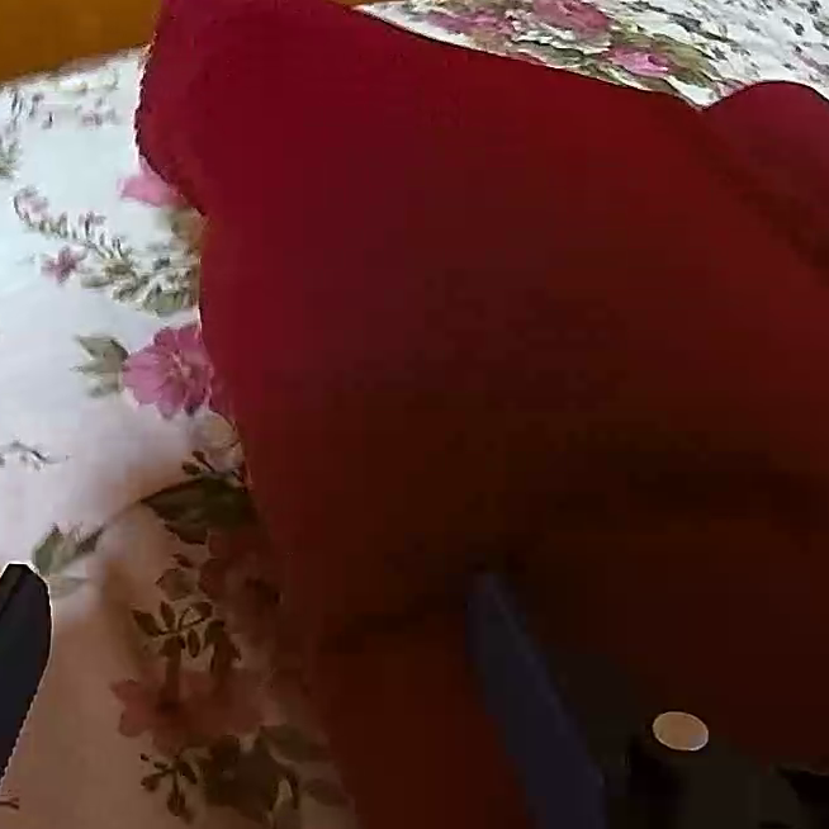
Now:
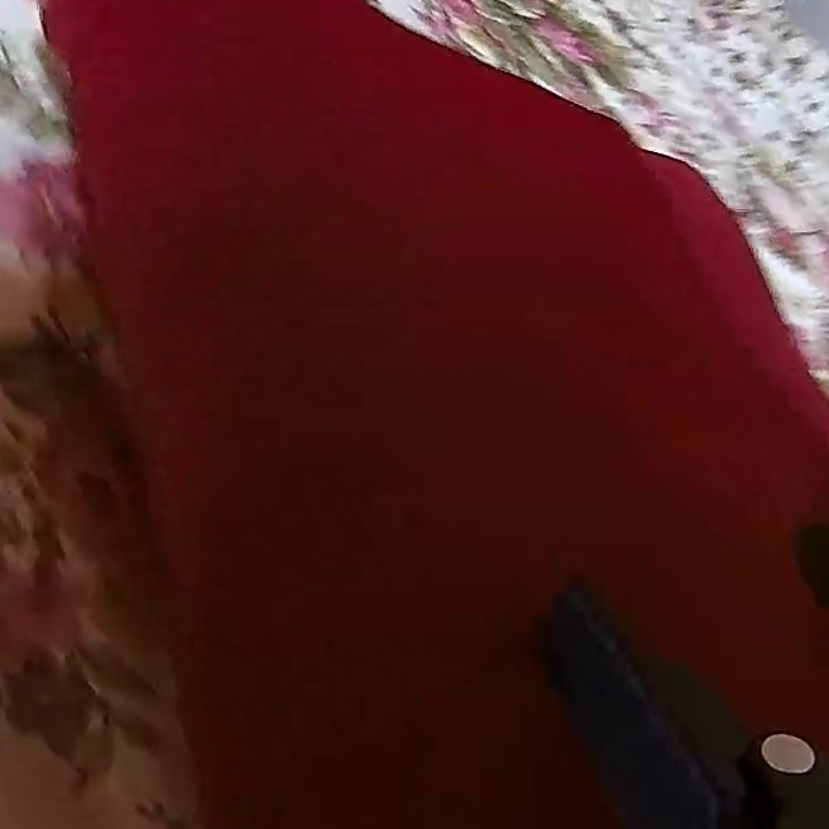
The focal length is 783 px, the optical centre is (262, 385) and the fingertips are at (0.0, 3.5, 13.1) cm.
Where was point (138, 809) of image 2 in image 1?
out of view
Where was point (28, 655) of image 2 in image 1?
[216, 743]
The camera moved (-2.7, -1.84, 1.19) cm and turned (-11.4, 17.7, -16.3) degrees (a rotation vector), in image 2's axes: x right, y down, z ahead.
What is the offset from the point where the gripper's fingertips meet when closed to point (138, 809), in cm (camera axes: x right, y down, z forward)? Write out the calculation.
In image 1: out of view, so can't triangulate
Depth ≈ 12.2 cm
Right of the camera ≈ -2.2 cm
Down from the camera ≈ 7.4 cm
From the fingertips = (right, down, depth) − fingertips = (-2.2, 7.4, 12.2) − (0.0, 3.5, 13.1) = (-2.2, 3.9, -0.9) cm
Would the fingertips close on that exact spot? no
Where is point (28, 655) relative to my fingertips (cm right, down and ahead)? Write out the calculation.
In image 1: (216, 743)
Lens distortion: large, but it has little effect on this depth
Corrected for the turn = (216, 743) rotated by (11.4, -17.7, 16.3) degrees = (-107, 529)
Shift in x = -107 − 28 = -135 px
Pixels from centre = -107 − 262 = -369 px
Depth = (focal length × move right − pixels from centre × move ahead) ÷ shift = (783 × (-2.7) − (-369) × 1.19) ÷ (-135) = (-2114.1 − (-439.11)) ÷ (-135) = -1674.99 ÷ (-135) = 12.4 cm
Right of the camera ≈ -4.0 cm
Down from the camera ≈ 4.6 cm
From the fingertips = (right, down, depth) − fingertips = (-4.0, 4.6, 12.4) − (0.0, 3.5, 13.1) = (-4.0, 1.1, -0.7) cm
Would the fingertips close on that exact spot? maybe
